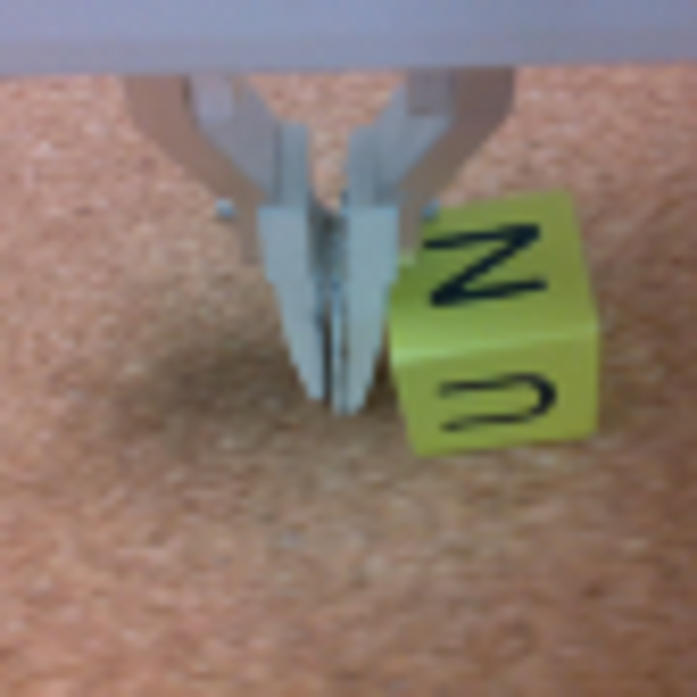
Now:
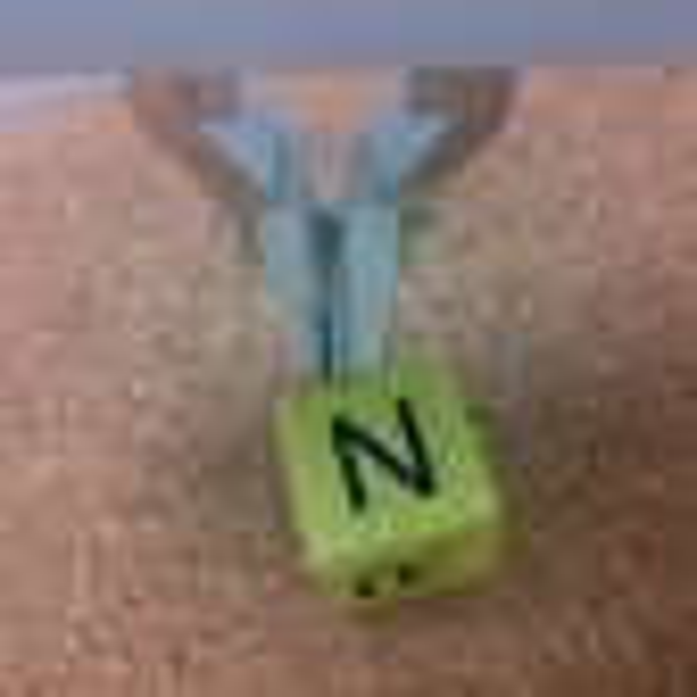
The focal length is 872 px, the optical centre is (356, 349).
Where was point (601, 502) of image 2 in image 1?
out of view
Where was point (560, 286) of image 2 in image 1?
out of view
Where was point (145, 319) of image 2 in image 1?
out of view
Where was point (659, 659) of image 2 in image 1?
out of view
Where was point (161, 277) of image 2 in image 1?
out of view
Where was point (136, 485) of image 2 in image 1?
out of view
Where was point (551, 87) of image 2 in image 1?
out of view
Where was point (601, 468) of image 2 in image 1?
out of view
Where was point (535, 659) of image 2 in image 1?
out of view
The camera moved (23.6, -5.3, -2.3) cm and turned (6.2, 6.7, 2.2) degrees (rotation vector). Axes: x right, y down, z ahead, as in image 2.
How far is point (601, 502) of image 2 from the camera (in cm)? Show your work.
Match in image 1: out of view, so can't triangulate
Depth by eye ~ 19.1 cm
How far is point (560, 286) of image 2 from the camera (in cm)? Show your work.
Match in image 1: out of view, so can't triangulate
Depth by eye ~ 23.4 cm
